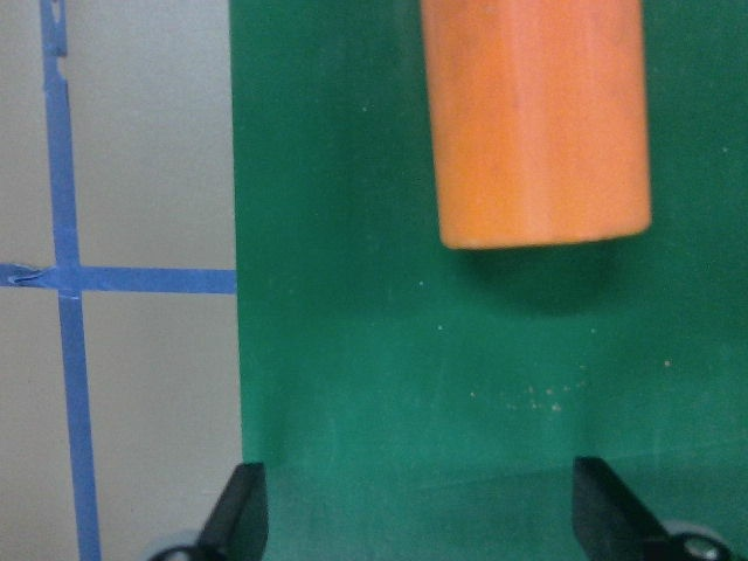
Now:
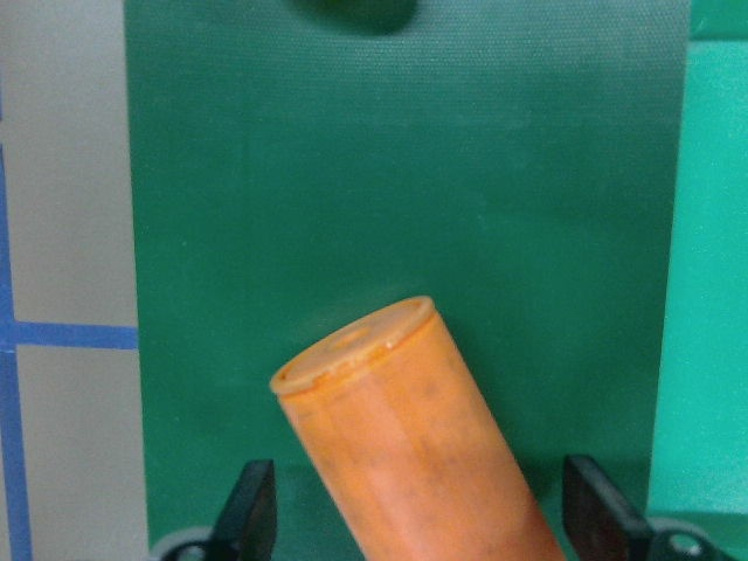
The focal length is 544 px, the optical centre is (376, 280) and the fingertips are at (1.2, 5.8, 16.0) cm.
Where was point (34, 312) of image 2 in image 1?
[100, 257]
